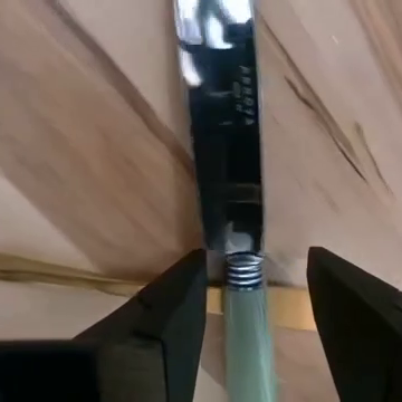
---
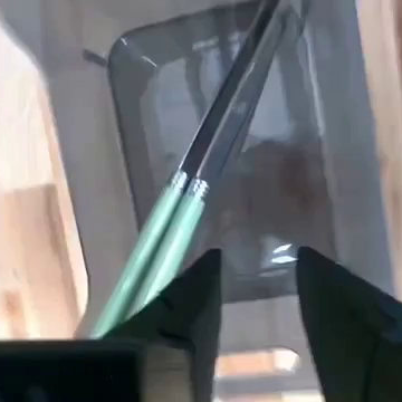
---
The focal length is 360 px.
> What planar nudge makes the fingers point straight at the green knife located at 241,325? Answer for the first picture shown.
Left by 0.5 cm; down by 2.1 cm.
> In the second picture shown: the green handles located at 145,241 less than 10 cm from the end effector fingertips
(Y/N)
Y.
